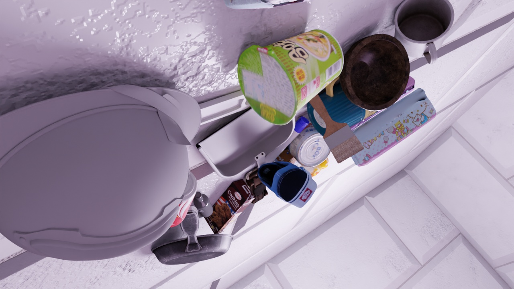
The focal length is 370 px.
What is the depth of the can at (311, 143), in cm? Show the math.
Endpoints: (297, 135), (323, 161)
Physical span: about 7.7 cm
Span in the image = sqrt((323 - 297)^2 + (161 - 135)^2) = 37 px
Distance from the camera = focal length * physical span / span in the image = 370 * 7.7 / 37 = 77.0 cm
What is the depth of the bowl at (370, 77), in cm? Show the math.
Endpoints: (375, 34), (375, 110)
Physical span: about 12.8 cm
Span in the image = 110 - 34 = 76 px
Distance from the camera = focal length * physical span / span in the image = 370 * 12.8 / 76 = 62.3 cm
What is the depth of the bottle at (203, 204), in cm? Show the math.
Endpoints: (196, 191), (209, 216)
Physical span: about 5.4 cm
Span in the image = sqrt((209 - 196)^2 + (216 - 191)^2) = 28 px
Distance from the camera = focal length * physical span / span in the image = 370 * 5.4 / 28 = 71.4 cm
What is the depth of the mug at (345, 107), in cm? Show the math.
Endpoints: (306, 107), (376, 112)
Physical span: about 12.8 cm
Span in the image = sqrt((376 - 306)^2 + (112 - 107)^2) = 70 px
Distance from the camera = focal length * physical span / span in the image = 370 * 12.8 / 70 = 67.7 cm
